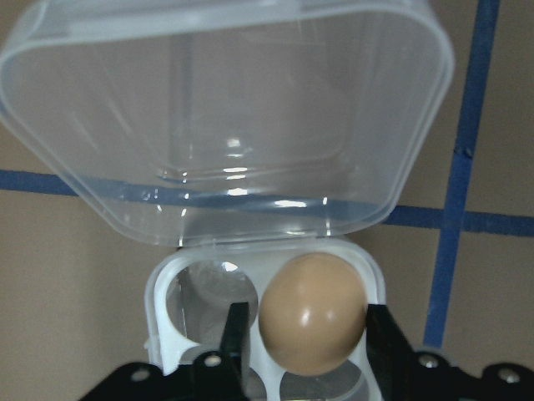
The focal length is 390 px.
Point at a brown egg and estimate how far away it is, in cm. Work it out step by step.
Pixel: (314, 302)
Endpoints: (278, 364), (348, 263)
Size in the image = √((348 − 278)² + (364 − 263)²) = 123 px
True size ≈ 4.9 cm
Distance from the camera = focal length × true size ÷ size in the image = 390 × 4.9 ÷ 123 = 15.5 cm
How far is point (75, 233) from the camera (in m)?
0.20
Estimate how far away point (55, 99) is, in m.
0.18
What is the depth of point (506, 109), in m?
0.18
